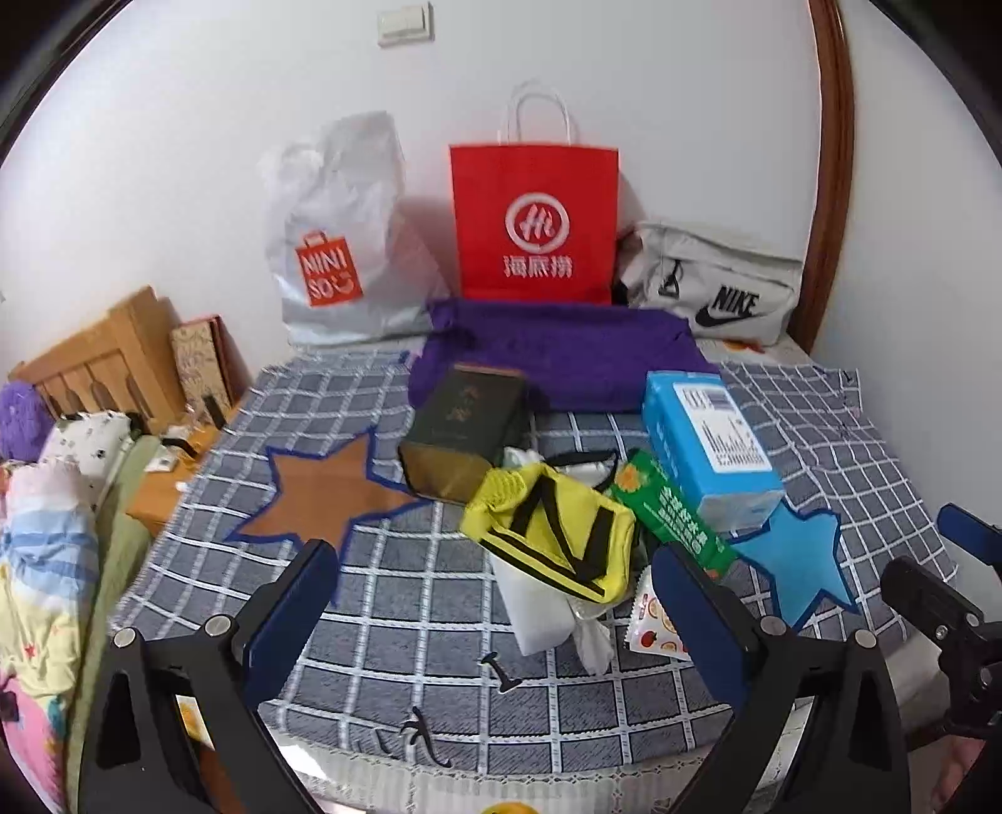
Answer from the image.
Starting at the middle of the photo, does the path to the fruit-print sachet at [652, 623] head towards or away from the right border?
Towards.

Moving sideways at a steady speed, the green snack pack at [674, 517] would exit the picture slowest by heading which way, right or left?
Left.

If you push the fruit-print sachet at [652, 623] toward the centre of the photo, on which side of it are you, right or left?
Right.

